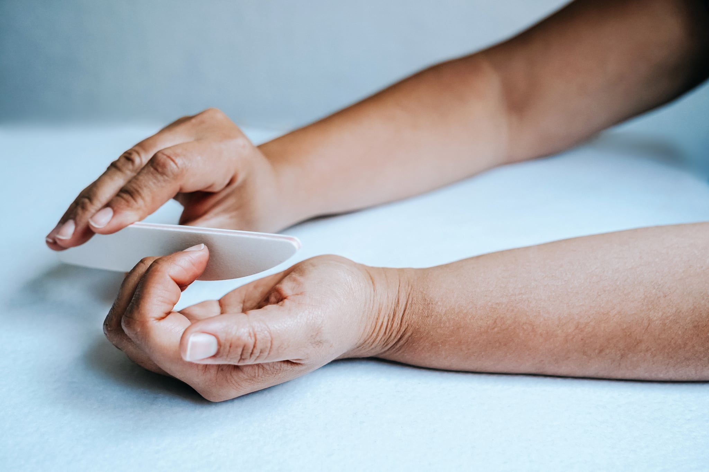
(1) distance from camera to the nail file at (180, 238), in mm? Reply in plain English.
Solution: As far as I can tell, the nail file at (180, 238) is 503 millimetres from the camera.
